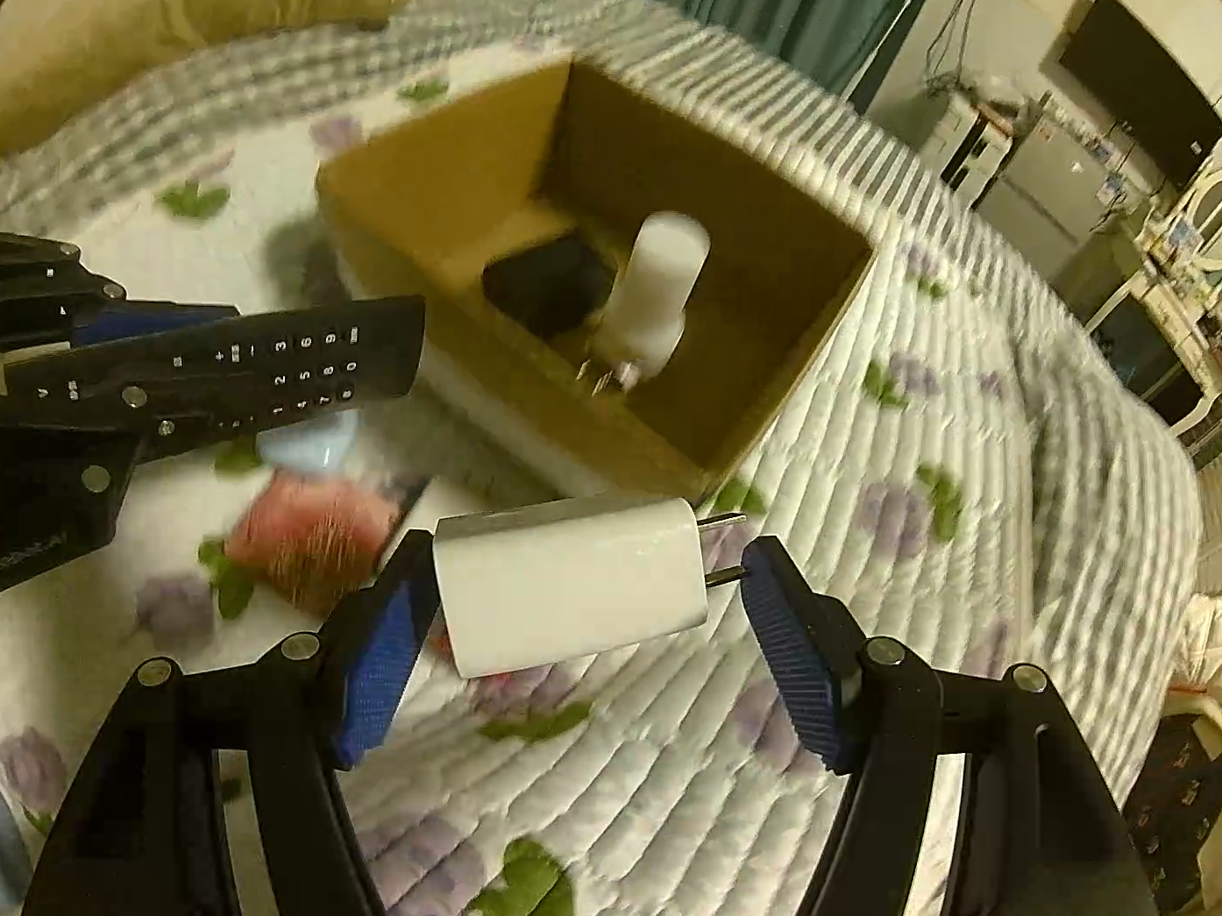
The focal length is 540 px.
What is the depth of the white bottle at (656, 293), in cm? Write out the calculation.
Real size ≈ 3.3 cm
Edge pixels: (620, 277), (684, 306)
Size in pixels = sqrt((684 - 620)^2 + (306 - 277)^2) = 70 px
Distance from the camera = focal length * real size / size in pixels = 540 * 3.3 / 70 = 25.5 cm
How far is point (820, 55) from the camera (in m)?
1.812
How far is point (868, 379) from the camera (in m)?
0.326
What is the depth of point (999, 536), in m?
0.227
